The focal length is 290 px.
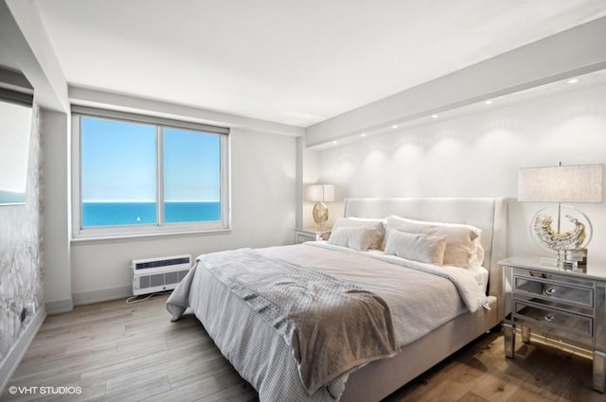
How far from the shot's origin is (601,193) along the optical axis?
77.2 inches

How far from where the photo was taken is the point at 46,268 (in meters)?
3.02

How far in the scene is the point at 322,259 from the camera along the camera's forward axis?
2.81 m

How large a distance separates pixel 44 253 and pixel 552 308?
4618mm

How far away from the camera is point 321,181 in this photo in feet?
16.7

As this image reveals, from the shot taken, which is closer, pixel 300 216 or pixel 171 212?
pixel 171 212

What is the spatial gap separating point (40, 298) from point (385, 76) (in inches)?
163

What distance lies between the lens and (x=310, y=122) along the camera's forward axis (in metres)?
4.57

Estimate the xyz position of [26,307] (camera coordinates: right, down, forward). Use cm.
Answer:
(-232, 90, 239)

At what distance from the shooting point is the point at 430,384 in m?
1.91

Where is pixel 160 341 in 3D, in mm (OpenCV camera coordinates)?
(-1236, 1223, 2475)

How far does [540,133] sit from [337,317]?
252 cm

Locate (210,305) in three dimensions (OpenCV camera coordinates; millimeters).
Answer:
(-758, 862, 2342)

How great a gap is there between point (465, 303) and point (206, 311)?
2.06 m

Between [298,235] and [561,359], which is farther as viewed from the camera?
[298,235]

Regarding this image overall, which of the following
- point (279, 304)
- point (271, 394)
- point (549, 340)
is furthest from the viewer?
point (549, 340)

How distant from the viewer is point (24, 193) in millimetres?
2150

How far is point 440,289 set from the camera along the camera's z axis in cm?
208

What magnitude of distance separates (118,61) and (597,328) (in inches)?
166

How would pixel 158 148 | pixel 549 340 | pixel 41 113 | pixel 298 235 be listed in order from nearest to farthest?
pixel 549 340 → pixel 41 113 → pixel 158 148 → pixel 298 235

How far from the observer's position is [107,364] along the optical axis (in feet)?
7.02

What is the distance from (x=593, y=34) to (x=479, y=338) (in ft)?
8.17

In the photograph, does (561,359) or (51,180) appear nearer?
(561,359)
